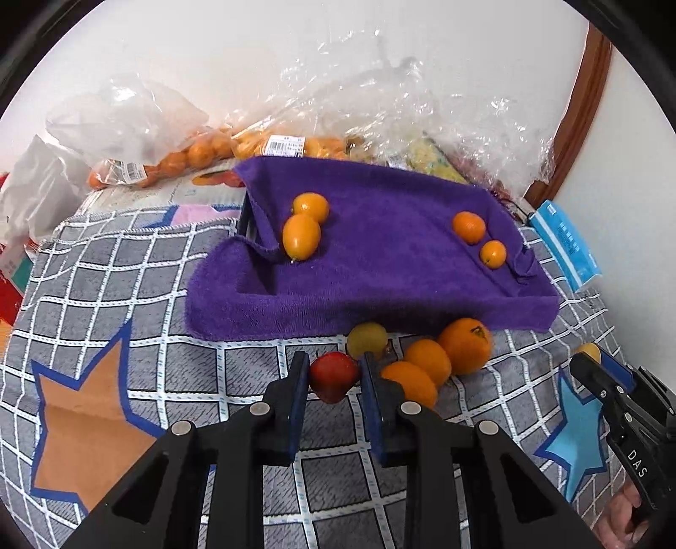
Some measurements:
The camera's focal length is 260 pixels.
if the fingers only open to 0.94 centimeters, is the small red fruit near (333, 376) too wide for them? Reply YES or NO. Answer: YES
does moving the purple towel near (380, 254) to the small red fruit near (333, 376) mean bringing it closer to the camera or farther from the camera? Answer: closer
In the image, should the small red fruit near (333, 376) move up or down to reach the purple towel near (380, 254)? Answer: up
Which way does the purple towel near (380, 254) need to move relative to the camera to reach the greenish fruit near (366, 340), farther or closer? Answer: closer
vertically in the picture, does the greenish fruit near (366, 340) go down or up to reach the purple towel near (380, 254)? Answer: up
